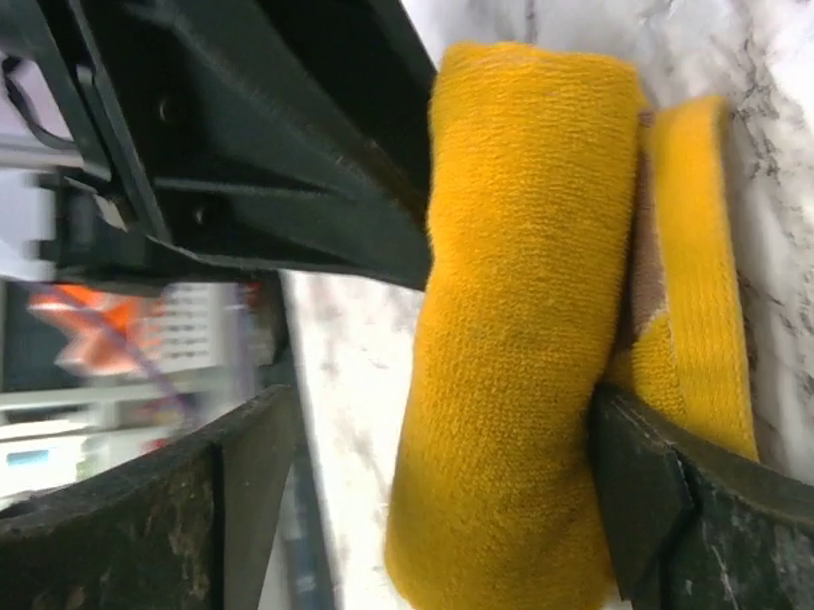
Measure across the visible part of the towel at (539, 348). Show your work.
Physical span: about 6.8 cm
Endpoints: (416, 335), (745, 370)
Span in pixels = sqrt((745 - 416)^2 + (370 - 335)^2) = 331 px
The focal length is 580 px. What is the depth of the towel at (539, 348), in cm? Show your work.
Depth = focal length * physical span / span in pixels = 580 * 6.8 / 331 = 11.9 cm
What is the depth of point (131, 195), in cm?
14.8
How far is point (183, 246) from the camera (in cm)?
15.5
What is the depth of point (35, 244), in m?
0.402
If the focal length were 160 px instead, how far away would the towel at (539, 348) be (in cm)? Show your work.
Depth = focal length * physical span / span in pixels = 160 * 6.8 / 331 = 3.3 cm
